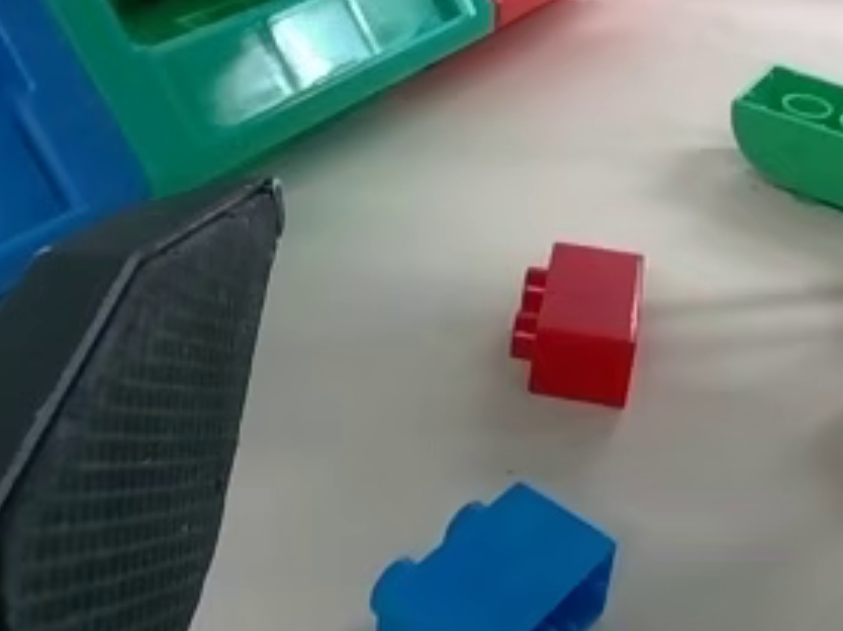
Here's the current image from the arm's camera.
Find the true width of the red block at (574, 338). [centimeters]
2.4 cm
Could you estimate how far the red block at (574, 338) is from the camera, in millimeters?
222 mm
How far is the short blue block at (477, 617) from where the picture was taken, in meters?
0.161 m
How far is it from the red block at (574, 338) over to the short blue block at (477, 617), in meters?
0.069 m
